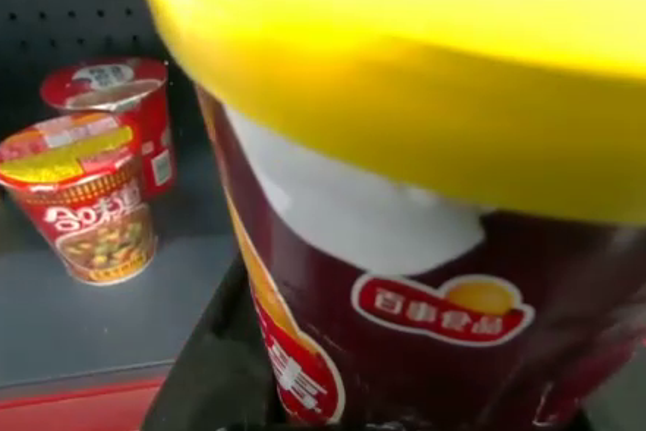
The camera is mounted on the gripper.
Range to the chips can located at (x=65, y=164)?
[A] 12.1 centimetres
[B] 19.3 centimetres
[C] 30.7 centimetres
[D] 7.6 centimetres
[C]
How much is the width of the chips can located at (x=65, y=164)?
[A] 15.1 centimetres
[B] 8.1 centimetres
[B]
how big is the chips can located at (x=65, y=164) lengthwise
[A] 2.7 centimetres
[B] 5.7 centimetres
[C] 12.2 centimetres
[C]
